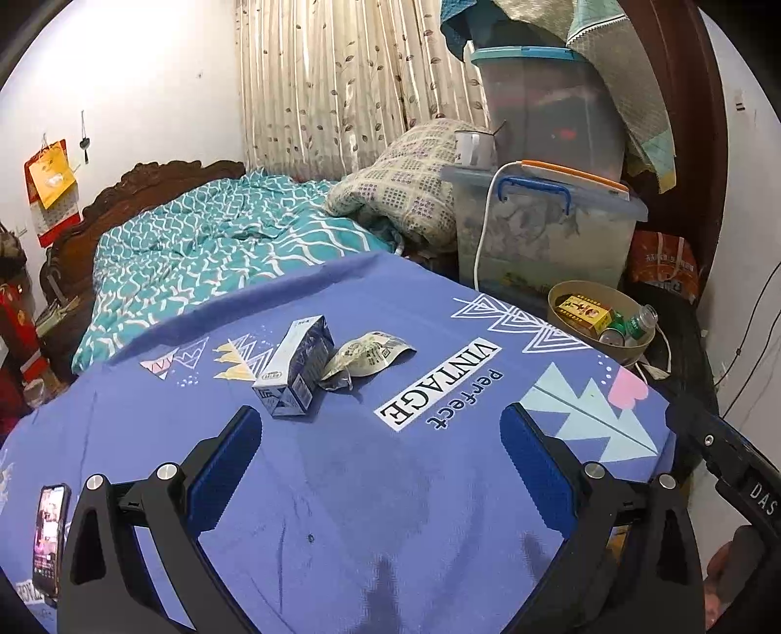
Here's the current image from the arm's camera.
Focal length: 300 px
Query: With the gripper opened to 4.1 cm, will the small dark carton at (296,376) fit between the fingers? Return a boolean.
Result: false
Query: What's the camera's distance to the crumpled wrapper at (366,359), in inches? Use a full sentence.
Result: The estimated depth of the crumpled wrapper at (366,359) from the camera is 13.2 in.
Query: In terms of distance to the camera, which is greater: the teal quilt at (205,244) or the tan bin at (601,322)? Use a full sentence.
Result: Between the teal quilt at (205,244) and the tan bin at (601,322), the object deeper in the scene is the teal quilt.
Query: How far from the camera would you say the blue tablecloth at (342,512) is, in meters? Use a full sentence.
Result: Measured from the camera, the blue tablecloth at (342,512) is 0.198 m away.
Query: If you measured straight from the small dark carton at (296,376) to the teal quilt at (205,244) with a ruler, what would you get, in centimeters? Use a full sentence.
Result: The small dark carton at (296,376) and the teal quilt at (205,244) sit about 106.2 cm from each other.
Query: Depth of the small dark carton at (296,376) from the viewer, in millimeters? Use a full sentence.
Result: The small dark carton at (296,376) has a depth from the camera of 278 mm.
